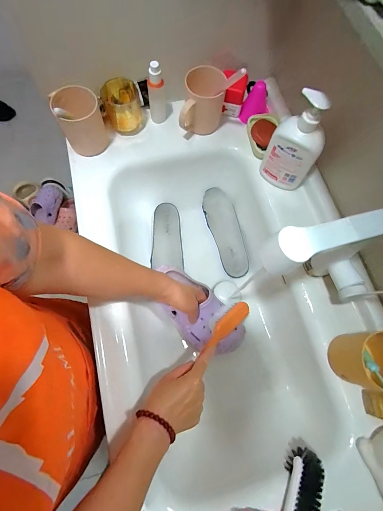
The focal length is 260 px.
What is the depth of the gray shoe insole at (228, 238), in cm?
66.7
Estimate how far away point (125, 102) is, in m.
0.563
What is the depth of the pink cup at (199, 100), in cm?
57.8
